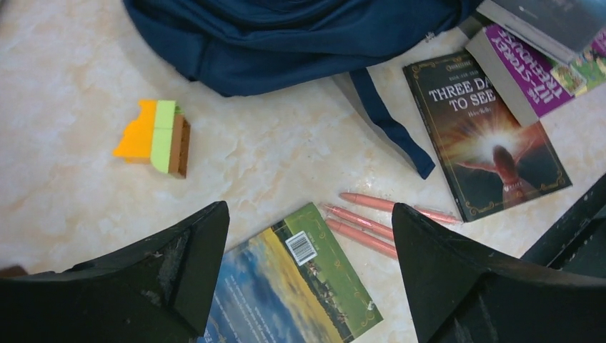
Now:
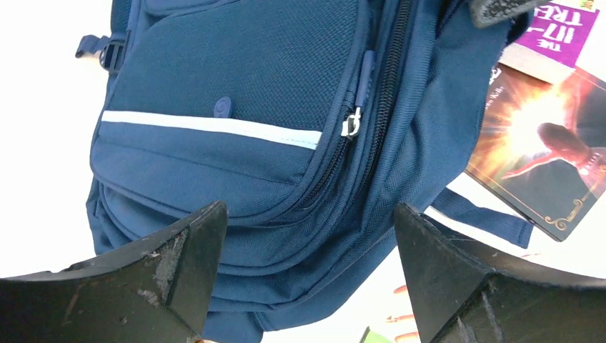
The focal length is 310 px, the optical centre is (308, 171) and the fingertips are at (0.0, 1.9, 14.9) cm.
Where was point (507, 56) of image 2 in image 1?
[504, 91]
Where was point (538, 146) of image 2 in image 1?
[489, 157]
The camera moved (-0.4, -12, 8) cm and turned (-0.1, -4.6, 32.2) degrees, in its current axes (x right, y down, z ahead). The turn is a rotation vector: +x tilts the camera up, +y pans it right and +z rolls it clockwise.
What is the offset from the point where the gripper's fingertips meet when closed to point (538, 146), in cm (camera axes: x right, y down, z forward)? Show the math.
Match in image 1: (489, 157)
Lens distortion: small
With the camera's turn undone = (489, 157) rotated by (0.1, 4.6, -32.2) degrees = (485, 50)
Shift in y = 50 - 146 = -96 px
Pixels from centre = 50 - 171 = -121 px
Depth = (focal length · move down - pixels from centre · move ahead) / shift = (310 · (-12) - (-121) · 8) / (-96) = (-3720 - (-968)) / (-96) = -2752 / (-96) = 28.7 cm
Right of the camera ≈ 21.7 cm
Down from the camera ≈ -2.4 cm
Offset = (right, down, depth) - fingertips = (21.7, -2.4, 28.7) - (0.0, 1.9, 14.9) = (21.7, -4.3, 13.8) cm
Is that point where the fingertips would close? no
